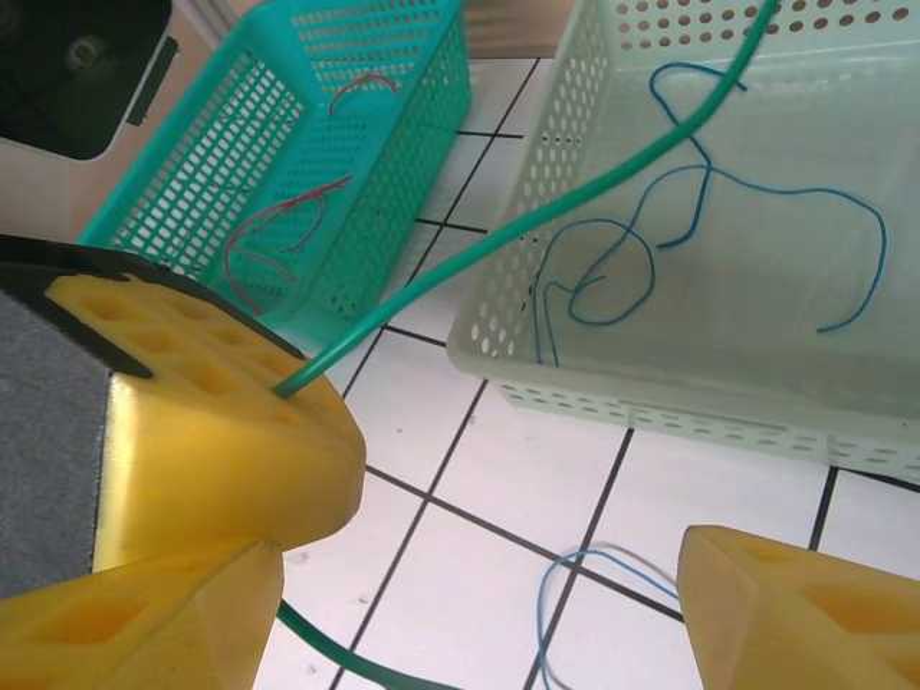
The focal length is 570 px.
the white basket at pixel (720, 360) fingertip range: 10.9 in.
